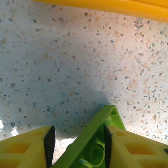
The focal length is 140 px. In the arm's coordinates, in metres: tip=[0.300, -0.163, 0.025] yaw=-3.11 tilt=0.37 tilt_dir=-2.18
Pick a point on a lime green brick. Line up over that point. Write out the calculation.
Lime green brick: at (95, 138)
Spot straight below the gripper: (78, 133)
Gap right in the image ≈ 0.009 m
Gap up in the image ≈ 0.000 m
Image right, in the arm's axes = (cos(yaw), sin(yaw)) = (cos(-3.11), sin(-3.11)) = (-1.000, -0.032)
Image up, in the arm's axes = (-sin(yaw), cos(yaw)) = (0.032, -1.000)
Move = gap right × image right + gap up × image up = 0.009 × (-1.000, -0.032) + 0.000 × (0.032, -1.000) = (-0.009, 0.000) m
New position = tip + move = (0.300, -0.163) + (-0.009, 0.000) = (0.291, -0.163) m
Length of the move = √((-0.009)² + 0.000²) = 0.009 m
Lined up to begin with (within 0.02 m)? 0.009 < 0.02, so yes
